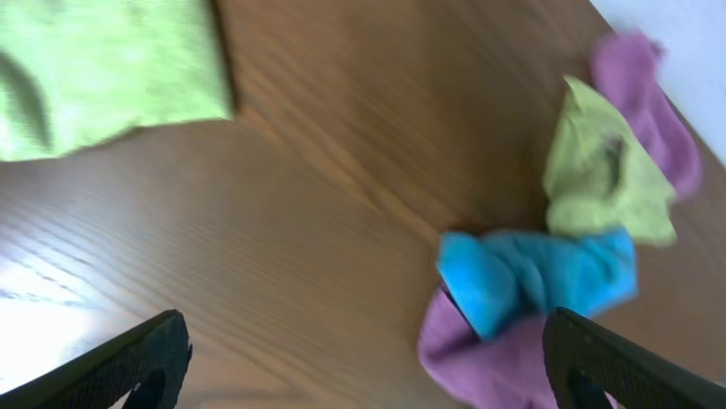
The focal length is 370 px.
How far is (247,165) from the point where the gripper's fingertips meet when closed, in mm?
244

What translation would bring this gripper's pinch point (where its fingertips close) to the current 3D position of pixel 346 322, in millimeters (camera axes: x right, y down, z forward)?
(-12, 79, 257)

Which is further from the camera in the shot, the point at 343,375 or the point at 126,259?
the point at 343,375

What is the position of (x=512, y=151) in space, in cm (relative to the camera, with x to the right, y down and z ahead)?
(16.9, -5.6, 40.6)

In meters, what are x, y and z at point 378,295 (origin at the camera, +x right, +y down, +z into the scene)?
(0.018, 0.091, 0.361)

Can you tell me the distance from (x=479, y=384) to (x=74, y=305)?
0.35 m

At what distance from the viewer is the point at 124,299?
284 mm

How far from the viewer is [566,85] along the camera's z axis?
0.43 m

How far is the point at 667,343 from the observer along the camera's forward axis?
0.53 metres

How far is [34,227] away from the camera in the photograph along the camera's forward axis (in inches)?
10.29

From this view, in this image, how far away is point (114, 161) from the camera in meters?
0.28

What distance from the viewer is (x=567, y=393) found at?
0.08 metres

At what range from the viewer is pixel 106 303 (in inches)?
11.04

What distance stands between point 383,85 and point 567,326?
0.30 m

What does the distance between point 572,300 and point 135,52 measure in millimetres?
452

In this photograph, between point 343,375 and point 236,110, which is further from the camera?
point 343,375

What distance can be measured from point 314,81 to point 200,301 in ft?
0.69

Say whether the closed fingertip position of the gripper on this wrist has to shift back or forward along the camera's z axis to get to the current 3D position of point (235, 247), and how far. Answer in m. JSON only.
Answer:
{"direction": "forward", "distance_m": 0.216}

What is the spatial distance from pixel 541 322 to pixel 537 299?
2.5 centimetres

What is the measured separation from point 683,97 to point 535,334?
396 mm

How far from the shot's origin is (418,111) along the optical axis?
36.2cm

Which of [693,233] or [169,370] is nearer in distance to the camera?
[169,370]

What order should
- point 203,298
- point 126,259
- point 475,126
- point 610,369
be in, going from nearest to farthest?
point 610,369, point 126,259, point 203,298, point 475,126

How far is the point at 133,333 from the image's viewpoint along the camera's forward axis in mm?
79

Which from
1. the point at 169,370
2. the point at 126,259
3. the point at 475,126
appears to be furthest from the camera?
the point at 475,126

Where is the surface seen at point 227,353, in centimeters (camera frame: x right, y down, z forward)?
(-11.4, 13.0, 31.6)

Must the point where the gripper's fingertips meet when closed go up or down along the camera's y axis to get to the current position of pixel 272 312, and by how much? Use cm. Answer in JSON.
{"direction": "down", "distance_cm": 6.3}
